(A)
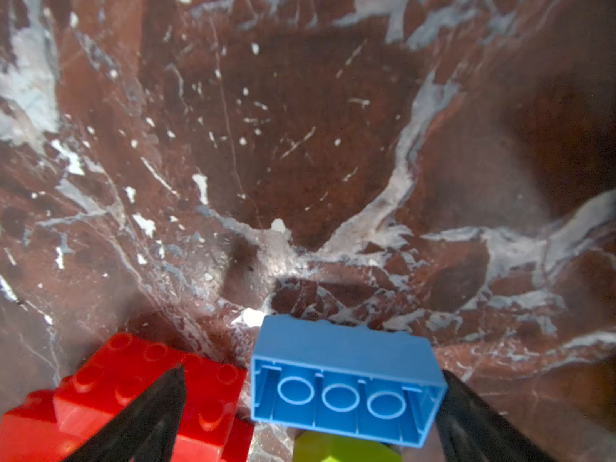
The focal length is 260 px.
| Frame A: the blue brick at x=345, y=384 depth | 88 millimetres |
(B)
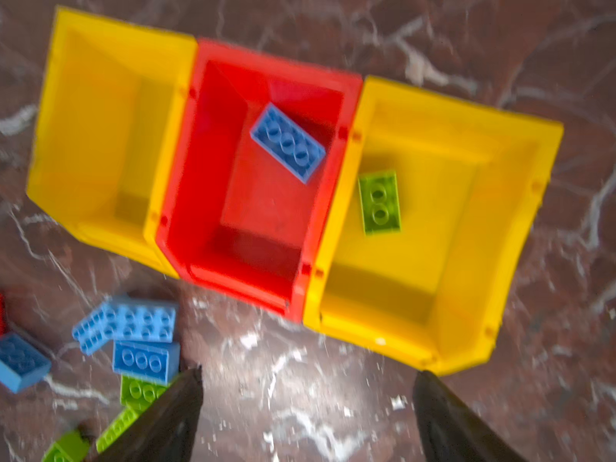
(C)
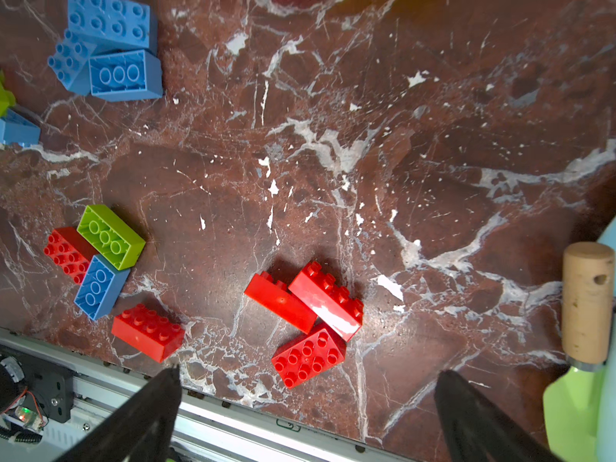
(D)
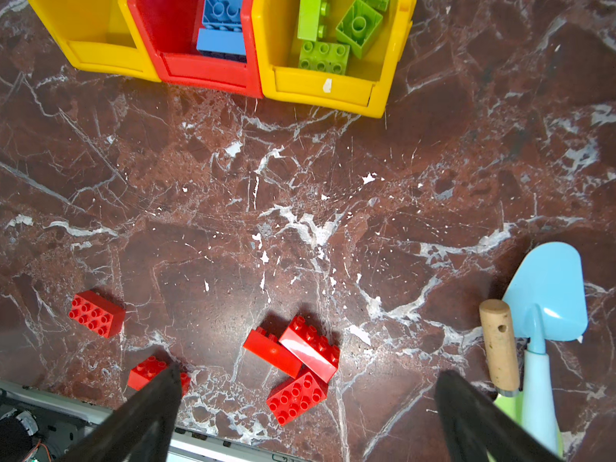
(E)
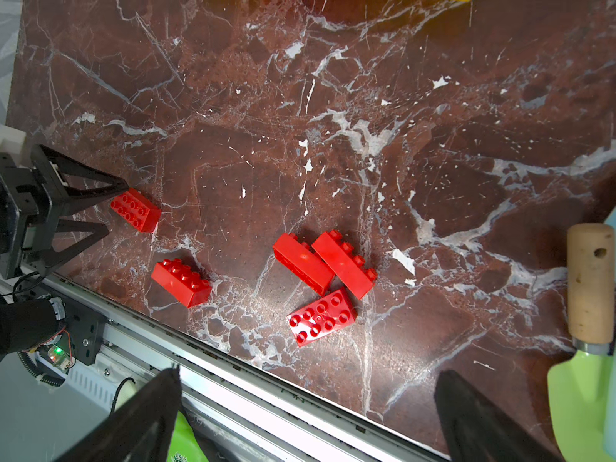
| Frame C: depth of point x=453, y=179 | 207 millimetres |
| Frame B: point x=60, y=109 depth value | 211 millimetres |
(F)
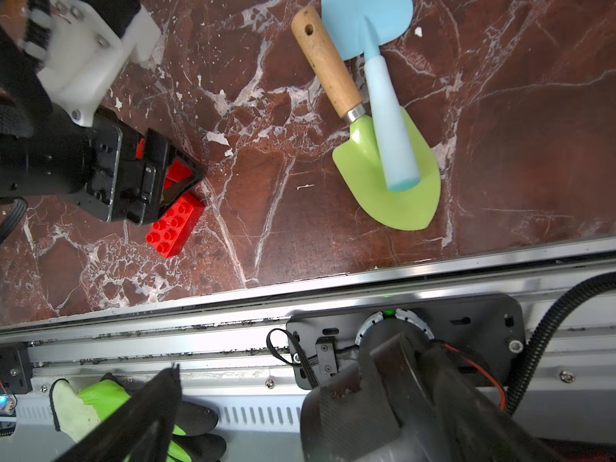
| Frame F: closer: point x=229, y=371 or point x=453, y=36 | point x=453, y=36 |
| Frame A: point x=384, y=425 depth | 95 millimetres |
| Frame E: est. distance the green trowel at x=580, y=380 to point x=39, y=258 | 506 millimetres |
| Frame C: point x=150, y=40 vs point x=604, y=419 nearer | point x=604, y=419 |
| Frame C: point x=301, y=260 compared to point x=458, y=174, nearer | point x=458, y=174 |
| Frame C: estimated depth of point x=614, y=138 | 182 millimetres |
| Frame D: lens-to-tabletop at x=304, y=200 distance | 290 millimetres |
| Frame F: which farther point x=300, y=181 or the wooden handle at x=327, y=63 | point x=300, y=181 |
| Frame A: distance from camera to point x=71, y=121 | 85 millimetres |
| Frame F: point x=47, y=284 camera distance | 351 millimetres |
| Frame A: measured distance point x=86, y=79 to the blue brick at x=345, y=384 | 123 millimetres |
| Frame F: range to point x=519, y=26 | 199 millimetres |
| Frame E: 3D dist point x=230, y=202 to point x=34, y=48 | 477 millimetres |
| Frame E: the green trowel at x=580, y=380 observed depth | 201 millimetres |
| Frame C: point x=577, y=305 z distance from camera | 176 millimetres |
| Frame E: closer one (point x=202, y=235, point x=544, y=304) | point x=544, y=304 |
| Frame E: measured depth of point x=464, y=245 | 235 millimetres |
